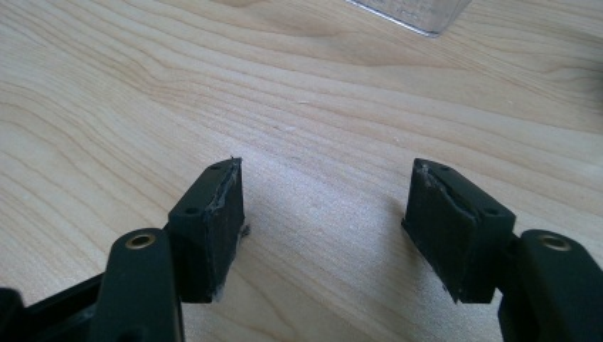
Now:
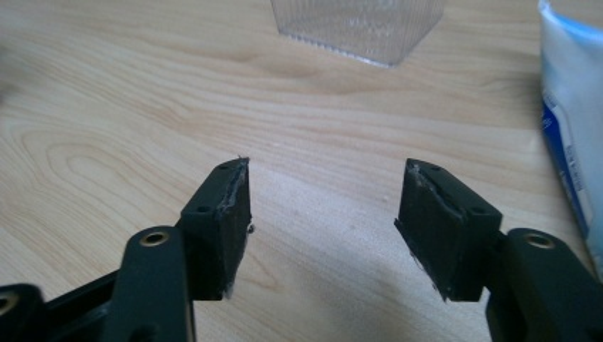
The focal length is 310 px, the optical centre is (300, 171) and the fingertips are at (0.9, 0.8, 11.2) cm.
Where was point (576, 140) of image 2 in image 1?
out of view
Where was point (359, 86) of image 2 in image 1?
[394, 57]
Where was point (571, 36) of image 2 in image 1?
out of view
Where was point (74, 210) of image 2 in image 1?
out of view
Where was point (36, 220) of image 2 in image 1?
out of view
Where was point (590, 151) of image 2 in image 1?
out of view
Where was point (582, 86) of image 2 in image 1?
out of view
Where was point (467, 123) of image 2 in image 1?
[531, 120]
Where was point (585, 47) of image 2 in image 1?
out of view
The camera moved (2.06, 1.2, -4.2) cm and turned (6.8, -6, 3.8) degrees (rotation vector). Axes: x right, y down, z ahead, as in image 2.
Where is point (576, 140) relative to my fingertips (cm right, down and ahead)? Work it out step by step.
In image 1: out of view, so can't triangulate
Depth ≈ 12.7 cm
Right of the camera ≈ 11.5 cm
Down from the camera ≈ -1.3 cm
Offset = (right, down, depth) - fingertips = (11.5, -1.3, 12.7) - (0.9, 0.8, 11.2) = (10.6, -2.1, 1.5) cm
If I closed now, would that point be between the fingertips? no
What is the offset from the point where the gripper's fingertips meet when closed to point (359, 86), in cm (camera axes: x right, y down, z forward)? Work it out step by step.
In image 1: (394, 57)
Lens distortion: small
Corrected for the turn = (394, 57) rotated by (-6.8, 6, -3.8) degrees = (420, 87)
Shift in x = 420 - 359 = 61 px
Pixels from centre = 420 - 300 = 120 px
Depth = (focal length * move right - pixels from centre * move ahead) / shift = (310 * 2.06 - 120 * (-4.2)) / 61 = (638.6 - (-504)) / 61 = 1142.6 / 61 = 18.7 cm
Right of the camera = (x - centre x) * depth / focal length = (359 - 300) * 18.7 / 310 = 3.6 cm
Down from the camera = (y - centre y) * depth / focal length = (86 - 171) * 18.7 / 310 = -5.1 cm
Offset = (right, down, depth) - fingertips = (3.6, -5.1, 18.7) - (0.9, 0.8, 11.2) = (2.7, -5.9, 7.5) cm
If I closed now, would that point be between the fingertips? no
